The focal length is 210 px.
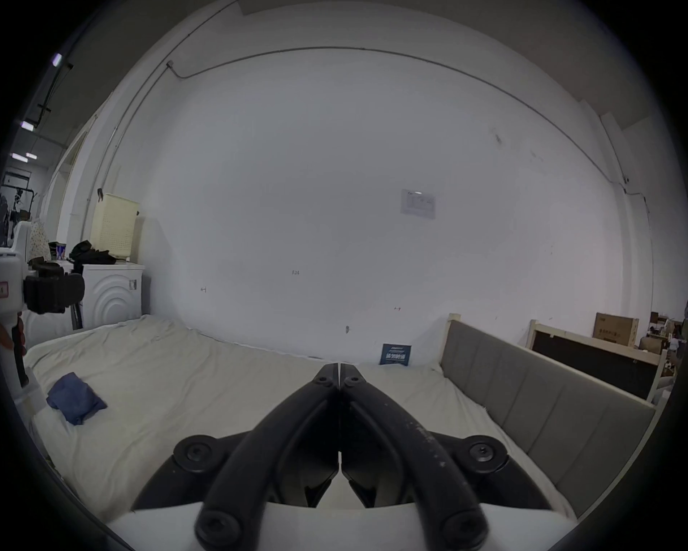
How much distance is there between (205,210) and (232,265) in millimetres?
460

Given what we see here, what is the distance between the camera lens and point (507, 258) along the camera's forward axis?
3.776 feet

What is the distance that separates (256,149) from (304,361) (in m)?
1.386

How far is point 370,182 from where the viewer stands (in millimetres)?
1159

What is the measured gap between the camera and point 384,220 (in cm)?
116.1

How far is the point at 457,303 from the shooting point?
3.794 feet

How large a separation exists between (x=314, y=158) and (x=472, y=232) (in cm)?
112.5

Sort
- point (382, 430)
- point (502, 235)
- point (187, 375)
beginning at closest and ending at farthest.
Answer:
point (382, 430) → point (187, 375) → point (502, 235)

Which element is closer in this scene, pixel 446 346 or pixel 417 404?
pixel 417 404

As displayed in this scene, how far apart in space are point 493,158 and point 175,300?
8.660ft

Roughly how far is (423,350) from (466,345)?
1.180ft

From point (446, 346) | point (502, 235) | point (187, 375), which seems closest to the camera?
point (187, 375)

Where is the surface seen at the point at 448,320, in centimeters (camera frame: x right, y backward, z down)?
(62.7, -110.9, 26.6)

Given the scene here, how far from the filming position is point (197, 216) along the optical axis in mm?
1163

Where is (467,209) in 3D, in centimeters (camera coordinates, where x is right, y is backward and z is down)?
(81.7, -115.7, -44.0)

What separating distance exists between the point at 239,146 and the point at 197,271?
3.046 ft

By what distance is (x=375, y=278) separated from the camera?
3.809 ft

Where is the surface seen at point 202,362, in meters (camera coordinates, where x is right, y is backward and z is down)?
(-0.635, -0.724, 0.387)

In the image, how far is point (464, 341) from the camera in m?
0.864

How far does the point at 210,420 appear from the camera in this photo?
0.414 meters

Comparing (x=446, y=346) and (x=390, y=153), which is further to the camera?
(x=390, y=153)

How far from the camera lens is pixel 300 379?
821mm
